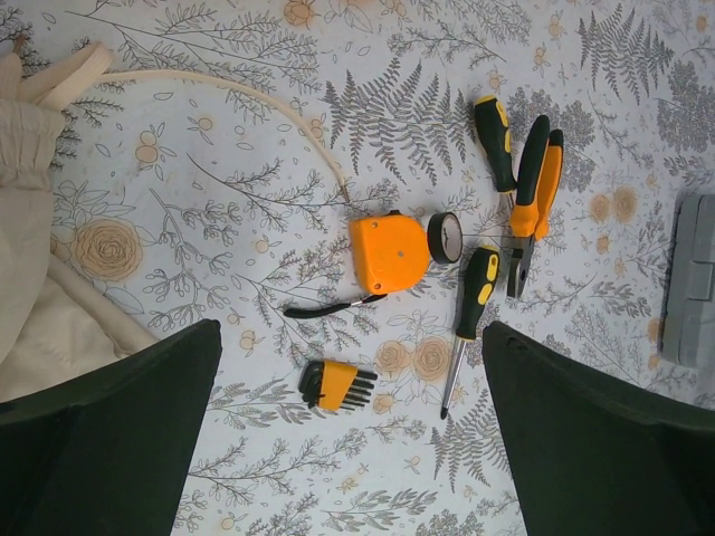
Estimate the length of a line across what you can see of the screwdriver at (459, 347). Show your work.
Physical span ≈ 14.3 cm
Edges: (442, 404), (489, 248)
Apparent span = √((489 − 442)² + (404 − 248)²) = 163 px
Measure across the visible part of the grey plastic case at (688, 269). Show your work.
Physical span ≈ 20.6 cm
Edges: (688, 197), (688, 366)
Apparent span = 366 − 197 = 169 px
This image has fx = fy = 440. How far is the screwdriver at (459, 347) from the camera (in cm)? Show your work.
Distance from the camera = focal length × physical span ÷ apparent span = 440 × 14.3 ÷ 163 = 38.6 cm
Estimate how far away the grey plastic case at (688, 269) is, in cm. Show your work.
Distance from the camera = focal length × physical span ÷ apparent span = 440 × 20.6 ÷ 169 = 53.6 cm
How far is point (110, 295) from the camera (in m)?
0.270
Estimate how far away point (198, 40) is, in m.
0.281
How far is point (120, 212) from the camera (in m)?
0.269
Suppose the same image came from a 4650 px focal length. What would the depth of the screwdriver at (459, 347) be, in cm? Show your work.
Distance from the camera = focal length × physical span ÷ apparent span = 4650 × 14.3 ÷ 163 = 407.9 cm
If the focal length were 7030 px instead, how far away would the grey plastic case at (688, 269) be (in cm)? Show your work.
Distance from the camera = focal length × physical span ÷ apparent span = 7030 × 20.6 ÷ 169 = 856.9 cm
